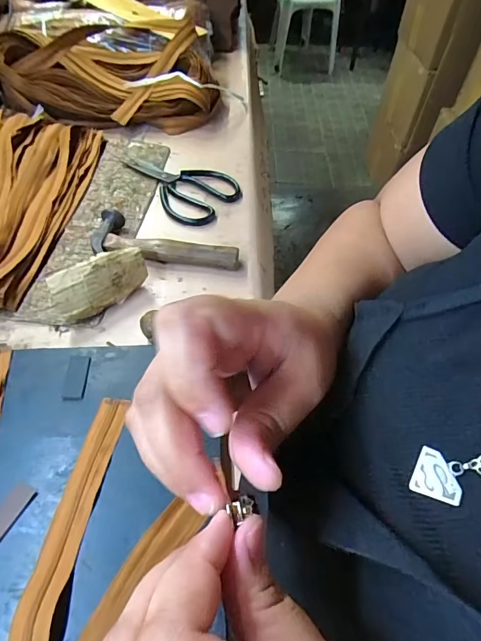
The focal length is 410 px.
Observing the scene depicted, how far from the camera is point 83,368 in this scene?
1.418ft

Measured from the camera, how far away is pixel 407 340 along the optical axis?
8.24 inches

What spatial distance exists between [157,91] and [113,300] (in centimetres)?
44.4

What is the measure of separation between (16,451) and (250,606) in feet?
1.091

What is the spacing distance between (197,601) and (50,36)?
93.4 centimetres

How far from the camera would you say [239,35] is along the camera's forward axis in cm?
106.8

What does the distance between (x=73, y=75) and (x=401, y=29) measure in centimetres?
204.7

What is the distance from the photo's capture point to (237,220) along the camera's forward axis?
612 mm

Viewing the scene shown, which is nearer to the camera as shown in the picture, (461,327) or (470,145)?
(461,327)

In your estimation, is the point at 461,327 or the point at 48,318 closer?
the point at 461,327

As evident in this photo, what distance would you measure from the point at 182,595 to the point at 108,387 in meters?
0.328

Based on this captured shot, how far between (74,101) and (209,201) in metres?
0.325

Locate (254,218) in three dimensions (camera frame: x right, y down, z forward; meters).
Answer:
(0.022, -0.162, 0.642)

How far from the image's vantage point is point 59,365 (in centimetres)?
43.5

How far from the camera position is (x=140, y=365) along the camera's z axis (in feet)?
1.433

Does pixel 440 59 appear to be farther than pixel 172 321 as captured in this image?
Yes

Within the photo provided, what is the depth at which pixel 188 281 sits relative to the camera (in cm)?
53.8

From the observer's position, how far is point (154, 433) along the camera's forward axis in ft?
0.505

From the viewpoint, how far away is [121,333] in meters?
0.491

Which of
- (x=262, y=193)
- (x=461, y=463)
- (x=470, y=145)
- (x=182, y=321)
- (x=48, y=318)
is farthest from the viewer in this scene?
(x=262, y=193)

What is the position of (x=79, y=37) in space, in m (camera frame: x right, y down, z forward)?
(-0.297, -0.521, 0.747)

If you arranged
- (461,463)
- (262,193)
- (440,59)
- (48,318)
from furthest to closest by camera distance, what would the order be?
(440,59) > (262,193) > (48,318) > (461,463)

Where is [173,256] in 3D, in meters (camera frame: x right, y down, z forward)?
(-0.089, -0.085, 0.541)
